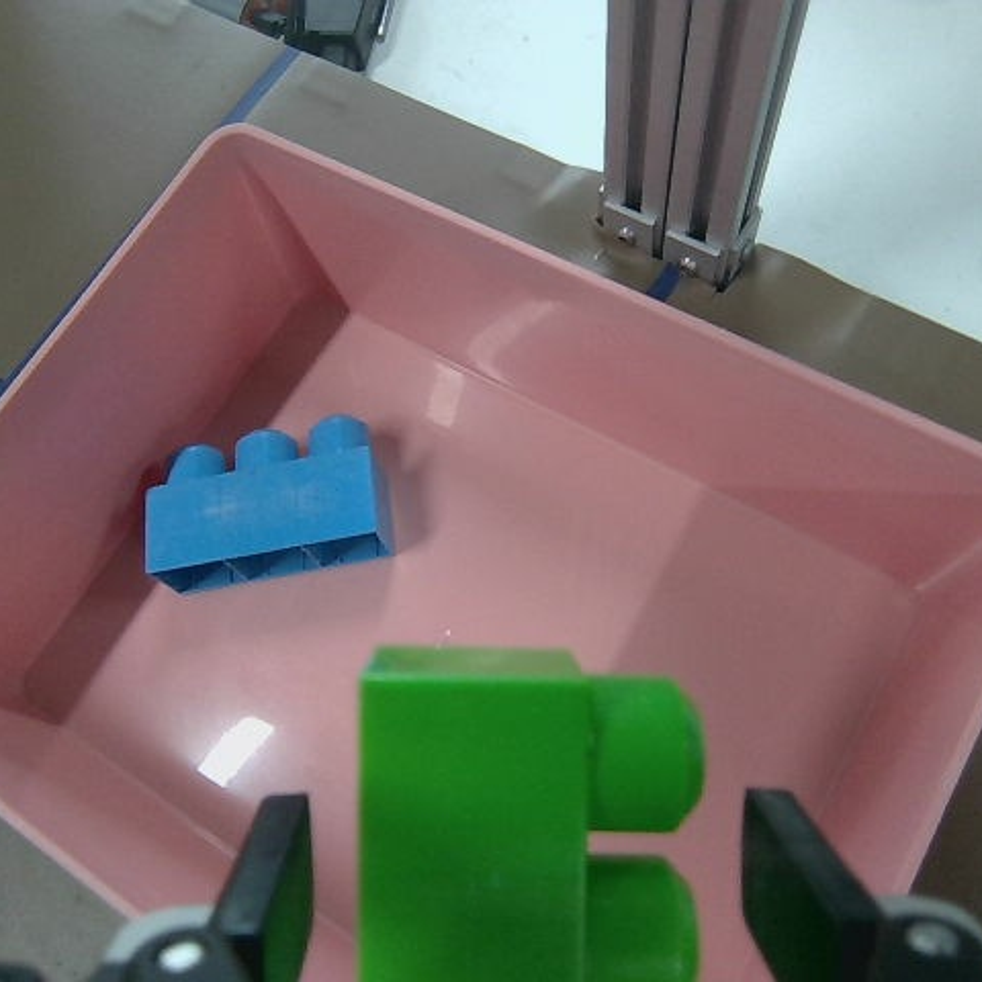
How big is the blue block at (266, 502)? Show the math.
Physical size ≈ 9.6 cm
Opposite edges: (146, 525), (384, 481)
Size in the image = √((384 - 146)² + (525 - 481)²) = 242 px
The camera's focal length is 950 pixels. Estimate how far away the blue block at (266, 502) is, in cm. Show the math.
Distance = focal length × physical size / size in the image = 950 × 9.6 / 242 = 37.7 cm
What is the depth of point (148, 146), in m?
0.491
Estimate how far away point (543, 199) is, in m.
0.437
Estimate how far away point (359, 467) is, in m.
0.371
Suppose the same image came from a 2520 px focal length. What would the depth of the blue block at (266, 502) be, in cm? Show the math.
Distance = focal length × physical size / size in the image = 2520 × 9.6 / 242 = 100.0 cm
